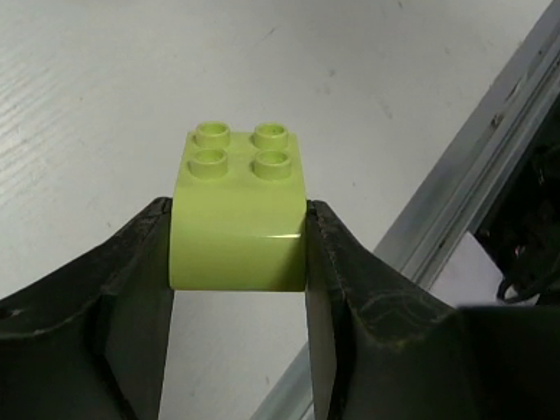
From this photo, how wide is the yellow-green lego? Tell me briefly. Answer: I'd say 3.2 cm.
I need the actual distance from the metal rail at [488, 144] to the yellow-green lego at [239, 209], not the on-screen one. Tell me briefly. Answer: roughly 39.7 cm
Distance of the yellow-green lego from the lens? Tell me briefly. Answer: Roughly 13.3 cm from the viewpoint.
